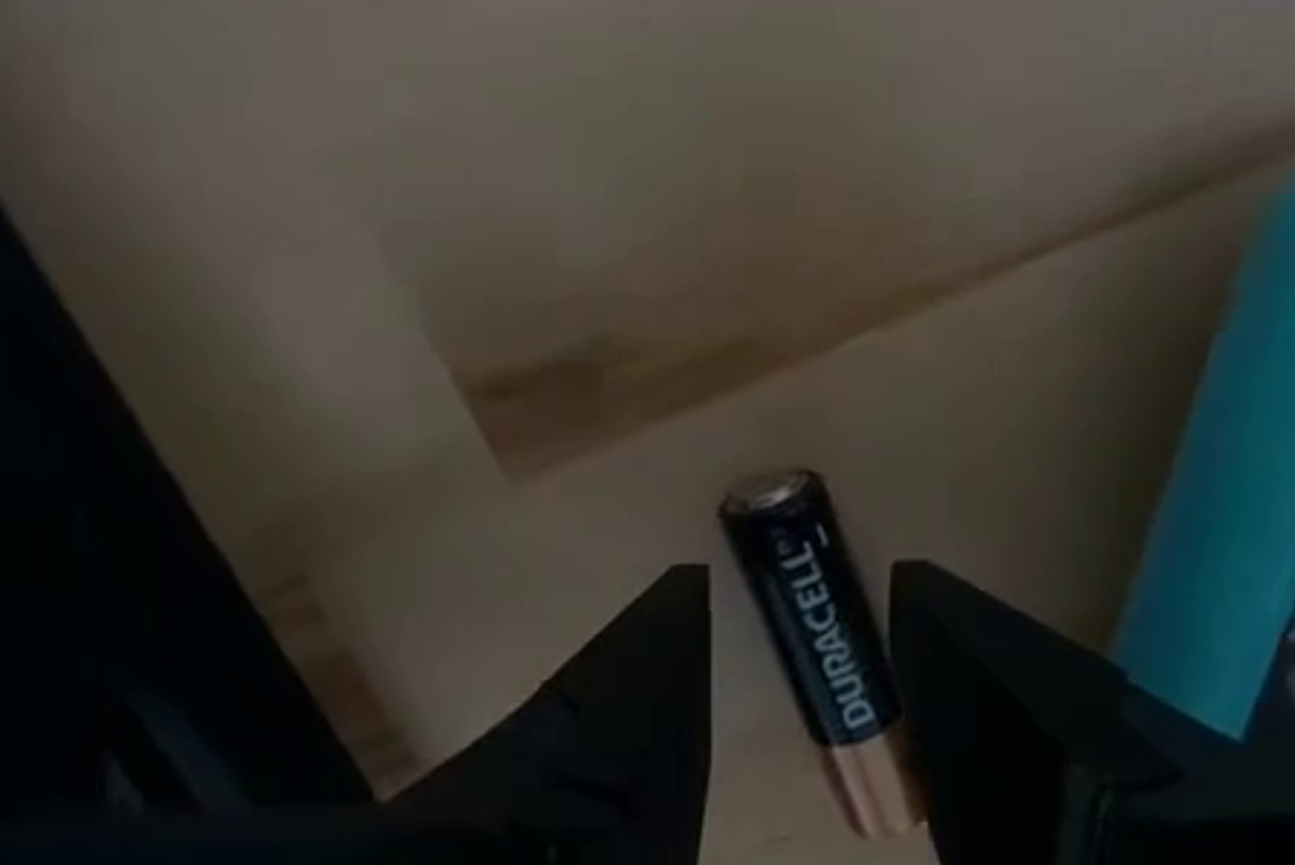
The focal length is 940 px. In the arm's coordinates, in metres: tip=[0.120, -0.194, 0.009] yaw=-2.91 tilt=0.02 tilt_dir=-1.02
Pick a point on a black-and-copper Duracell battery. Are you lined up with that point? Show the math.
Black-and-copper Duracell battery: pixel (776, 507)
Going straight down, the gripper lands at: (781, 557)
Error right in the image ≈ -0.001 m
Error up in the image ≈ 0.006 m
Image right, in the arm's axes = (cos(yaw), sin(yaw)) = (cos(-2.91), sin(-2.91)) = (-0.973, -0.230)
Image up, in the arm's axes = (-sin(yaw), cos(yaw)) = (0.230, -0.973)
Move = error right × image right + error up × image up = -0.001 × (-0.973, -0.230) + 0.006 × (0.230, -0.973) = (0.002, -0.006) m
Goal = tip + move = (0.120, -0.194) + (0.002, -0.006) = (0.122, -0.200) m
Distance to move = √(0.002² + (-0.006)²) = 0.006 m
Lined up (within 0.02 m)? 0.006 < 0.02, so yes
